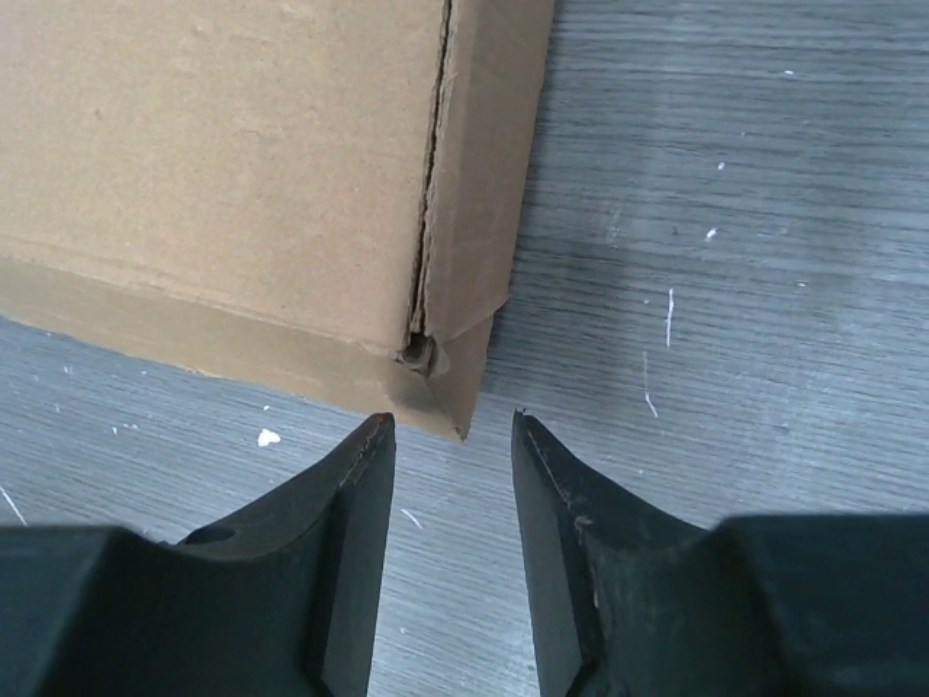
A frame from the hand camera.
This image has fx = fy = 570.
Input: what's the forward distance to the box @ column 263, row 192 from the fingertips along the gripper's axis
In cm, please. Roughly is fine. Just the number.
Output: 2
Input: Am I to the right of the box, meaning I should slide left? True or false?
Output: True
